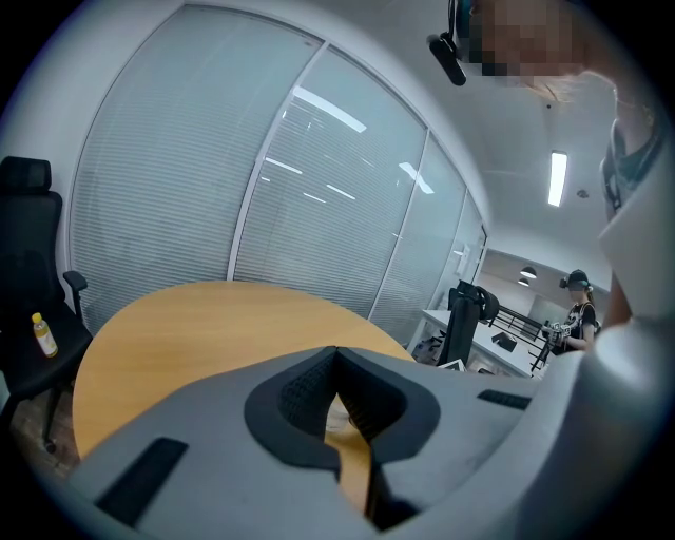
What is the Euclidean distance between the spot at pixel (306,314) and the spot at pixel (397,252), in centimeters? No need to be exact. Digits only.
93
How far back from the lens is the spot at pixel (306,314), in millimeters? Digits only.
667
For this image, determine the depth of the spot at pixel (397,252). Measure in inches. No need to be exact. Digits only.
50
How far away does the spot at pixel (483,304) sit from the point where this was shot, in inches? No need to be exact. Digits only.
23
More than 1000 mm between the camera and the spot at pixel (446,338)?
no
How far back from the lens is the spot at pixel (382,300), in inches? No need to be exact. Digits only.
54
